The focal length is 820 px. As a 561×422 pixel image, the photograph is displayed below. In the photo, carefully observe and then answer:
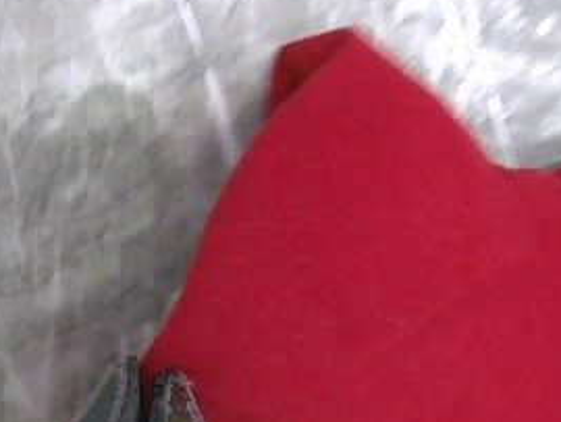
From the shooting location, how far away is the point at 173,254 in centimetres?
24.2

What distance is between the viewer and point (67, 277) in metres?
0.225

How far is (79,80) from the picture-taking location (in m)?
0.230

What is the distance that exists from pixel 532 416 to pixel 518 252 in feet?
0.193

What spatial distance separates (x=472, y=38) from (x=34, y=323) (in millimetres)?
186

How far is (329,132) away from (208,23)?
53 millimetres

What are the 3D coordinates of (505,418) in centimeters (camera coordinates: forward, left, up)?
(28.6, -7.8, -7.2)

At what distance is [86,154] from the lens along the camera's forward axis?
23.0 centimetres

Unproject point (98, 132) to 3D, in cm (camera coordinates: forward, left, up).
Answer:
(23.2, 5.2, 2.3)

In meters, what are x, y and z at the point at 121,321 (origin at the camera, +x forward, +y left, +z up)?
(0.233, 0.046, -0.032)

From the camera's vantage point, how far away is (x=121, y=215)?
9.23 inches

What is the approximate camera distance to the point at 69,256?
0.740 ft

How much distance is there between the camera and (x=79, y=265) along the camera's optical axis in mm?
227

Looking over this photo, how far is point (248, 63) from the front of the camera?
0.848 ft

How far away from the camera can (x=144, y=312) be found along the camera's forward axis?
236 millimetres

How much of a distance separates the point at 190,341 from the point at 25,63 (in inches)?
3.70
